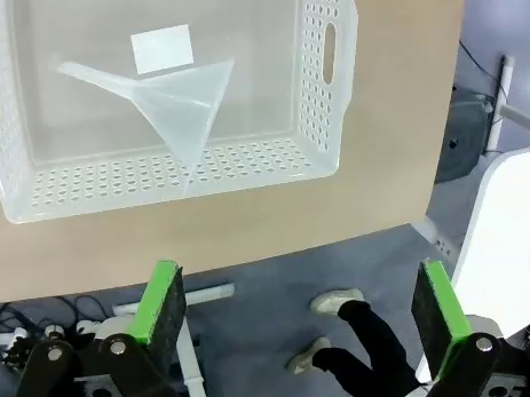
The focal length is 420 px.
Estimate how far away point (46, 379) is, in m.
0.07
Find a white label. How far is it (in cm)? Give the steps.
Pixel: (160, 49)
Edge pixels: (133, 55), (190, 43)
Size in the image = sqrt((190 - 133)^2 + (55 - 43)^2) = 58 px
True size: about 5.1 cm
Distance = focal length * true size / size in the image = 420 * 5.1 / 58 = 36.9 cm
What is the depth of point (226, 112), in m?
0.39
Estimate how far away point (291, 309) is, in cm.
182.2
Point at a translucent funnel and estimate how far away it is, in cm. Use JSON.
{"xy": [178, 101], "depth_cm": 36.5}
